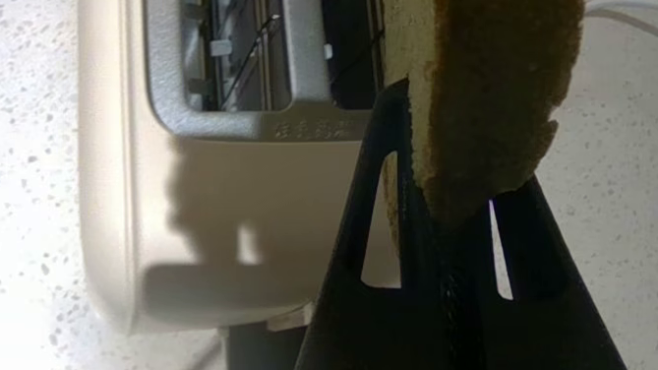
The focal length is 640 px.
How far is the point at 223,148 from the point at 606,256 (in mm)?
320

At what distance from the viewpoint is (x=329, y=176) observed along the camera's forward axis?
159mm

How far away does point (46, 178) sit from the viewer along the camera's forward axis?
296mm

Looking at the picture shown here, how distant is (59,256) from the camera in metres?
0.29

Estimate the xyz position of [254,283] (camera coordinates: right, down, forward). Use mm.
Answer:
(-17, 23, 152)

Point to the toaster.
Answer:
[185, 72]

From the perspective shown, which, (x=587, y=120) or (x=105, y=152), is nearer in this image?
(x=105, y=152)

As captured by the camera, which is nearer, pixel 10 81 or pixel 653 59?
pixel 10 81

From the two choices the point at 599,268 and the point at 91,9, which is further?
the point at 599,268

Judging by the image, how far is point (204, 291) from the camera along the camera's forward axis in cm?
15.0

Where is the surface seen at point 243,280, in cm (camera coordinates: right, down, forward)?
(-1.9, 2.2, 15.1)

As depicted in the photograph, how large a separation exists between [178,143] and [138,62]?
0.02m

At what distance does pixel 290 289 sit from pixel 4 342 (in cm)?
18.2

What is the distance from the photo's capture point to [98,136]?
0.15 metres

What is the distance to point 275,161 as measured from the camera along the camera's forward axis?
15.5cm

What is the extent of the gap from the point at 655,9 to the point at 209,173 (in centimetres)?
43.0

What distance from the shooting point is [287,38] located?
0.18 m

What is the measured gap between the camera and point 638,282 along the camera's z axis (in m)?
0.40
